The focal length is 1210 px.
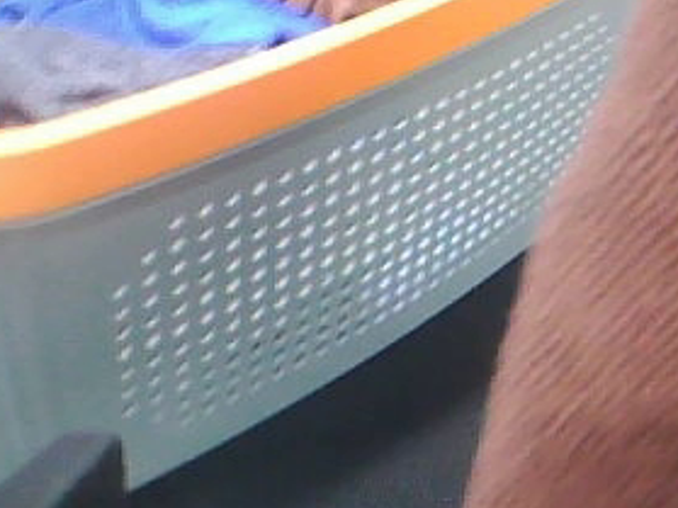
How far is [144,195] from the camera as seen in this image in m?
0.365

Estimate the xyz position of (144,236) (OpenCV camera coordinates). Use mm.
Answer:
(-59, -5, 378)

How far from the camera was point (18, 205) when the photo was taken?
0.332 metres

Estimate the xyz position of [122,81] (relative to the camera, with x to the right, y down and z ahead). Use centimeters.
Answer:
(-9.2, -7.4, 52.6)

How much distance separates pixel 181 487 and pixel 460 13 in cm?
20.4

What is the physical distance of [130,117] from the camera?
33.3 cm

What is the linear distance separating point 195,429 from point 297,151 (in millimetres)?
123

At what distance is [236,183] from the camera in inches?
15.29

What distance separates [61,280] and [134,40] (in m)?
0.217

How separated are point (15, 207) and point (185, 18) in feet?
0.837

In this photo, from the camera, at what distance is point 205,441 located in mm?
472

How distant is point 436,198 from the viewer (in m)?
0.475

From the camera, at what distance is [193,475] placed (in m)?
0.469

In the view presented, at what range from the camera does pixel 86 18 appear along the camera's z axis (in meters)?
0.565

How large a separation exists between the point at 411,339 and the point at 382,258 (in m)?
0.064

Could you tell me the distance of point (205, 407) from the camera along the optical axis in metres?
0.459

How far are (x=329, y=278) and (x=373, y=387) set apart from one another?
6.9 cm

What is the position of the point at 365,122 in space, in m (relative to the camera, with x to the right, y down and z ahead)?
(0.009, -0.045, 0.415)
